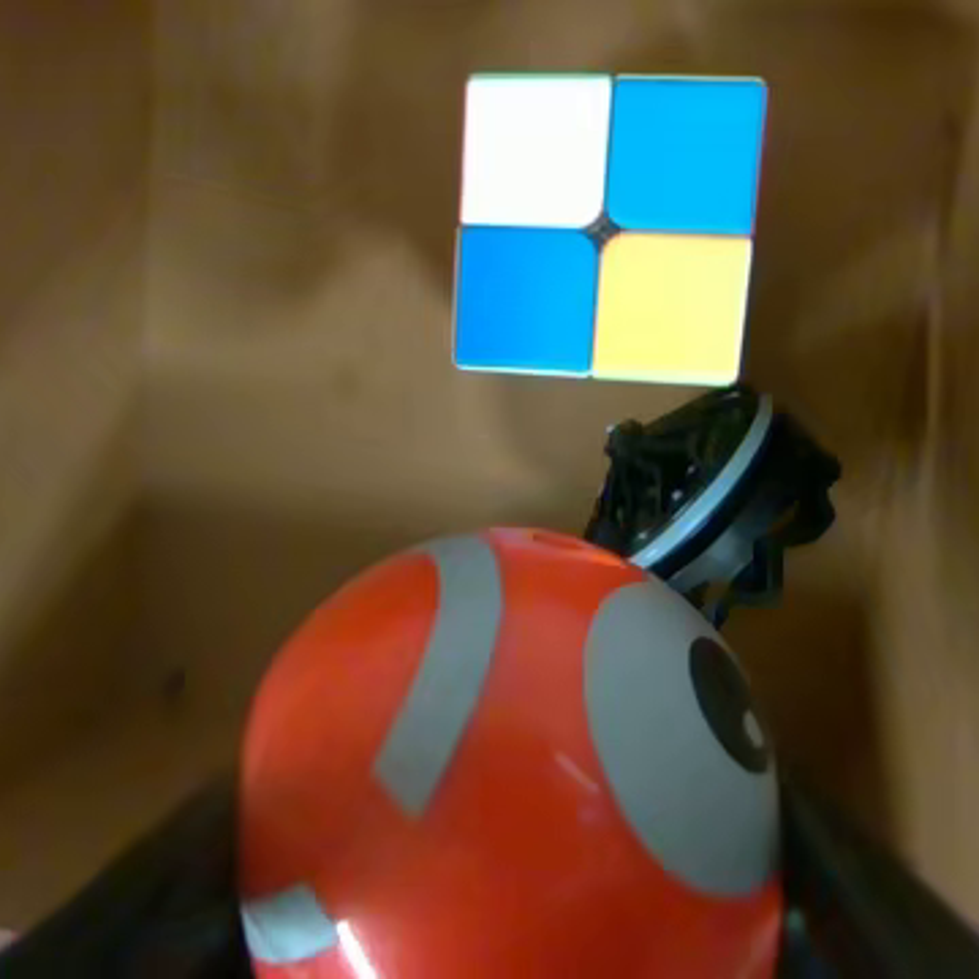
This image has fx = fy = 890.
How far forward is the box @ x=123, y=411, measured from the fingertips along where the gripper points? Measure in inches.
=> Projected onto the approach axis, the distance from the fingertips to the box @ x=123, y=411 comes to 5.3 in.
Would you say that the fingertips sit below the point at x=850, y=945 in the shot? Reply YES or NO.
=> NO.
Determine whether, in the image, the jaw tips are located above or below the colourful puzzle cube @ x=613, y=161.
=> In the image, the jaw tips are below the colourful puzzle cube @ x=613, y=161.
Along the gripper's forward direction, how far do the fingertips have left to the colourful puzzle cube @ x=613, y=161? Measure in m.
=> Projected onto the approach axis, the distance from the fingertips to the colourful puzzle cube @ x=613, y=161 comes to 0.086 m.
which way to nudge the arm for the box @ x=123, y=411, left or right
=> Measured against the claw, the box @ x=123, y=411 lies left.
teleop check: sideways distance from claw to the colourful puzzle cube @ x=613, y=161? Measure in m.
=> Lining my fingers up with the colourful puzzle cube @ x=613, y=161 takes a sideways move of 0.022 m right.
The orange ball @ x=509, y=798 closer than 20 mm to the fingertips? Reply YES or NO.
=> NO.
